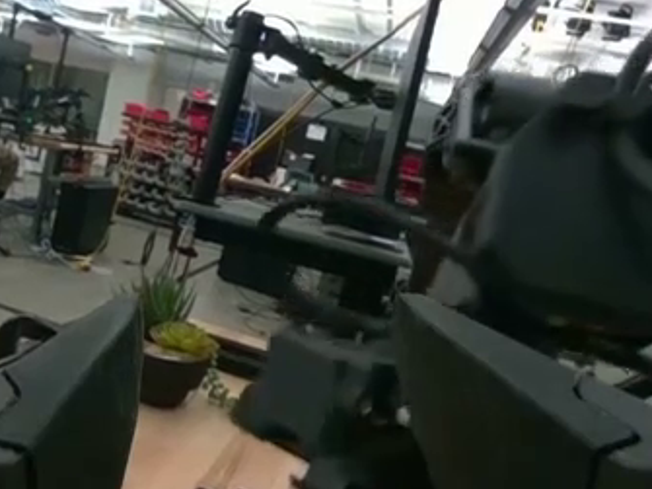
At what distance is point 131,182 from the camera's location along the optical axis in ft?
14.139

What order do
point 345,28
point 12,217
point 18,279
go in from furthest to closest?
point 345,28, point 12,217, point 18,279

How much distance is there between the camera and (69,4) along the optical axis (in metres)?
4.446

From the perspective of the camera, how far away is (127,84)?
4.622 m

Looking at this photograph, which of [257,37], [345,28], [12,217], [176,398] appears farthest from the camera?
[345,28]

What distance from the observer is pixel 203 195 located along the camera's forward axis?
3.819 feet

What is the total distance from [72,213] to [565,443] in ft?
12.115

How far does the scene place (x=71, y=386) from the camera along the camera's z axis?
68mm

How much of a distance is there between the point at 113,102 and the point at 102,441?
4.956 metres

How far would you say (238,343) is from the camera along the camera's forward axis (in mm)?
771

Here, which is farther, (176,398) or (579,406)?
(176,398)

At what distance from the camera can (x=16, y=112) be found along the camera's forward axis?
3.652m

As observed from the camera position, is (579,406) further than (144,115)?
No

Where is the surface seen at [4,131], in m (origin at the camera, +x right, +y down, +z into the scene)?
(-1.994, -0.699, 3.617)

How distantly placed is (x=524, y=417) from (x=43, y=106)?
178.79 inches

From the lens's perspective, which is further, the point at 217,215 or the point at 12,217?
the point at 12,217

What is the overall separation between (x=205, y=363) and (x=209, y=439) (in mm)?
120

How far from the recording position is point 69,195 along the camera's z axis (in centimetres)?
342.0

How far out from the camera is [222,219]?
1173 mm

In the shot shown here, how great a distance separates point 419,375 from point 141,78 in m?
4.919

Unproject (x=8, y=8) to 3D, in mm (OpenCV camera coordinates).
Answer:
(-2408, -1798, 4377)

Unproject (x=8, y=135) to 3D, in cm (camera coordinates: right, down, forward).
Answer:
(-198.0, -67.8, 364.0)

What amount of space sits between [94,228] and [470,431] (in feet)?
12.336
